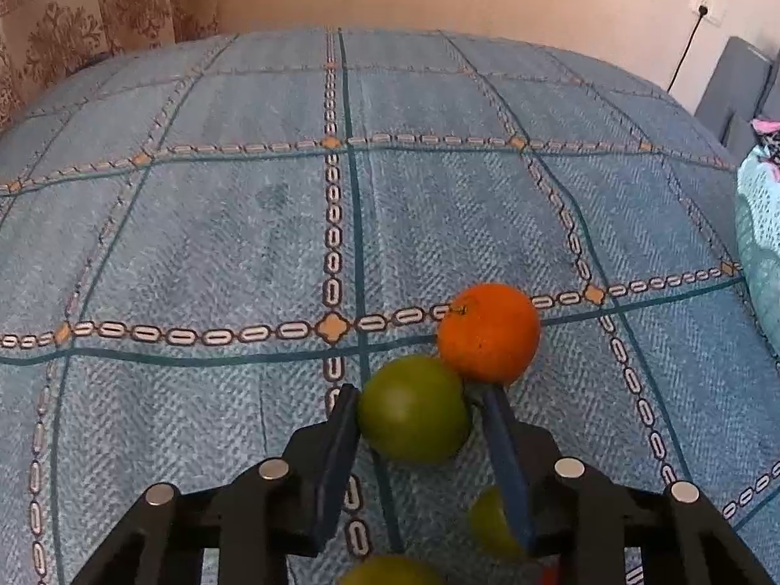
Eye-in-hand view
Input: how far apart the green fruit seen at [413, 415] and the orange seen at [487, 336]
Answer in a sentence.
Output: A string stretched from the green fruit seen at [413, 415] to the orange seen at [487, 336] would measure 3.7 centimetres.
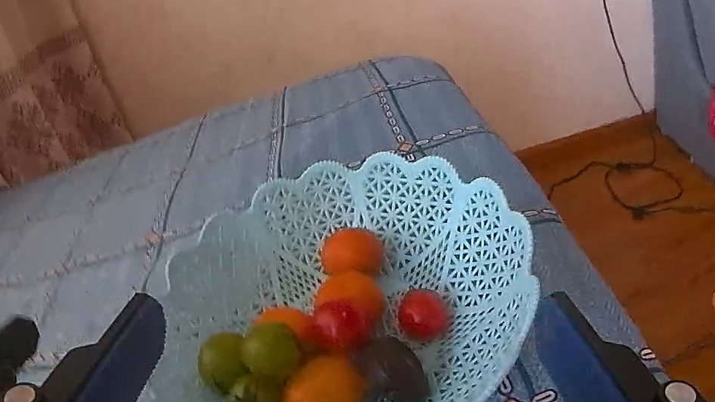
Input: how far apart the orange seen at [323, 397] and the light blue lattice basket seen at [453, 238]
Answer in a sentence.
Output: A string stretched from the orange seen at [323, 397] to the light blue lattice basket seen at [453, 238] would measure 12.3 centimetres.
